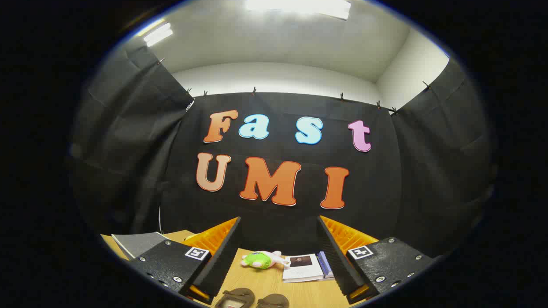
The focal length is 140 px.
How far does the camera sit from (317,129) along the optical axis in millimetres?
989

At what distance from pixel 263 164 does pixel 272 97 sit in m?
0.697

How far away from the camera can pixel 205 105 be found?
50.84 inches

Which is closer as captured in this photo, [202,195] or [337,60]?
[202,195]

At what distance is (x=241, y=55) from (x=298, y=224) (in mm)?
2885

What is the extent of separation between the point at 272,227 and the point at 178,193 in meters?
0.785

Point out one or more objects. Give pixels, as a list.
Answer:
- wooden table [299, 294]

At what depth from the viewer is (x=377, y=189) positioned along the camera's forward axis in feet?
2.467

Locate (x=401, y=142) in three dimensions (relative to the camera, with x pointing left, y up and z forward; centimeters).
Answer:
(-107.8, 11.9, 86.8)

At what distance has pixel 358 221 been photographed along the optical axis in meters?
0.686

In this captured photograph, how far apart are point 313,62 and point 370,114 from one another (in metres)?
1.777

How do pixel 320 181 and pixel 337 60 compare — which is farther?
pixel 337 60

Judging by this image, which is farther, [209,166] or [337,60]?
[337,60]

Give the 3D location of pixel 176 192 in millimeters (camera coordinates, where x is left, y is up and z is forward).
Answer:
(786, -352, 929)

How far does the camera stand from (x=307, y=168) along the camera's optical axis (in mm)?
880

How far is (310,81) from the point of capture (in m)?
1.952

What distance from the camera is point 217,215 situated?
32.91 inches

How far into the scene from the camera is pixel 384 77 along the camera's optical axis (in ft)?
5.657
